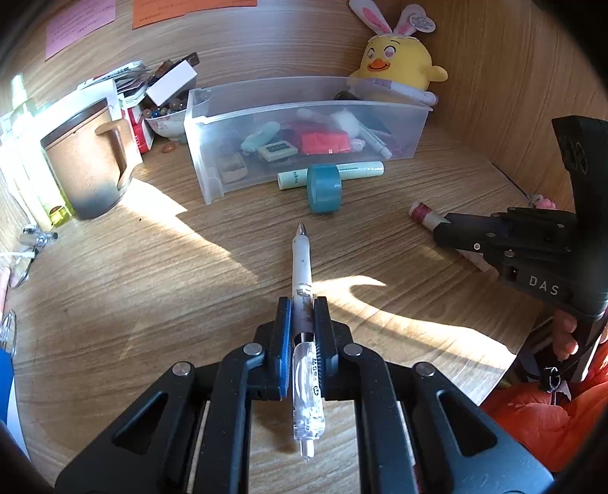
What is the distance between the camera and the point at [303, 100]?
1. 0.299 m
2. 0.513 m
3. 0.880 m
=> 1. 0.299 m
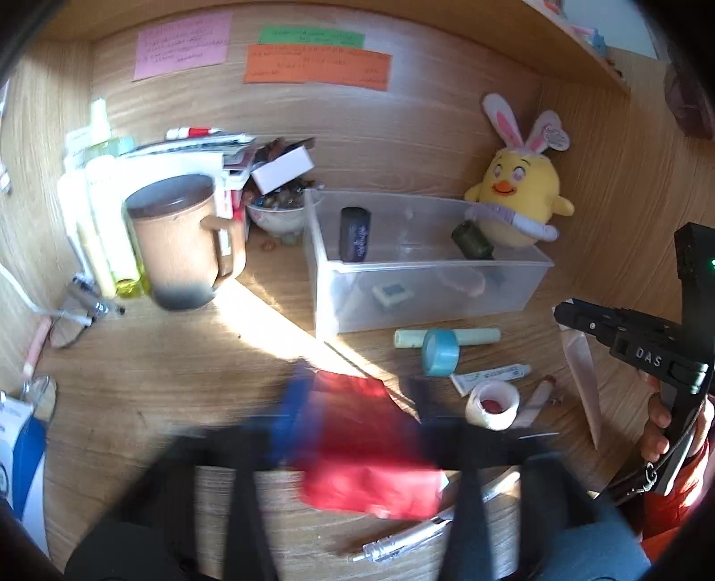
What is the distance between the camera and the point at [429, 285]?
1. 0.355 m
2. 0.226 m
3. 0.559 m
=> 2. 0.226 m
